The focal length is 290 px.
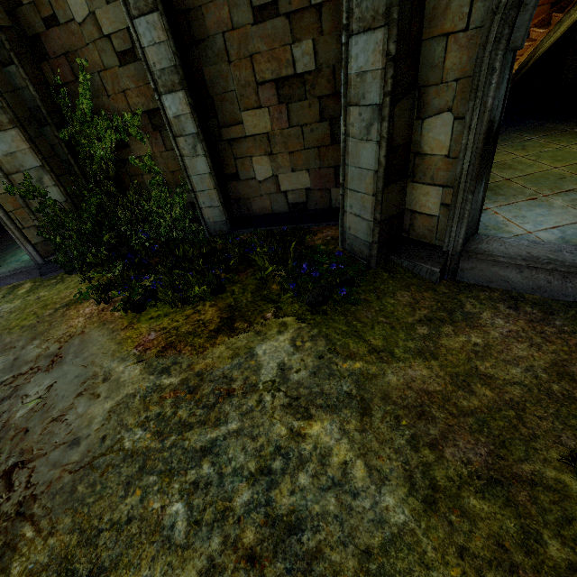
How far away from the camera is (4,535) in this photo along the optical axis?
2.79m

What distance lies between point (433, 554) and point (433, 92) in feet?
16.4

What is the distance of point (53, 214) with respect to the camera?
6.94 meters

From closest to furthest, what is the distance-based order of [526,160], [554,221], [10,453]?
[10,453] < [554,221] < [526,160]

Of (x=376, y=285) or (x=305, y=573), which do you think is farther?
(x=376, y=285)

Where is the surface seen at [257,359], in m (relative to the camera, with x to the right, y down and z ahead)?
(-0.42, 0.96, 3.93)

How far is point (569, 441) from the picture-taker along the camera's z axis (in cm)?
269

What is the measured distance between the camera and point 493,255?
14.3ft

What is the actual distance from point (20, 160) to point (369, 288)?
793 cm

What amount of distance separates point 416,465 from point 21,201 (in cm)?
901

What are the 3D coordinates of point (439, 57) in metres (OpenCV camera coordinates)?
(1.89, -2.89, 3.60)

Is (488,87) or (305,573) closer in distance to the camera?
(305,573)

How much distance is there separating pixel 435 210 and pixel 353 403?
3239 mm

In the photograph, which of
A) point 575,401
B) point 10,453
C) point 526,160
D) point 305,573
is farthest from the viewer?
point 526,160

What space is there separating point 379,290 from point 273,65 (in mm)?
4662

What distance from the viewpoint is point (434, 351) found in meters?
3.75

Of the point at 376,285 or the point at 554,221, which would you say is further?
the point at 554,221

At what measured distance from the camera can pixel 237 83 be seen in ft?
18.9

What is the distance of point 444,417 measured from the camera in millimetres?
3068

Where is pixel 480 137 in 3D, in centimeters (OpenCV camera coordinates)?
(242, -190, 362)

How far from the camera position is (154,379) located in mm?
4023

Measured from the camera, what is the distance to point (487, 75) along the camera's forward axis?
3.31m

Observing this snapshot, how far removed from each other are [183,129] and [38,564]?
6735 mm
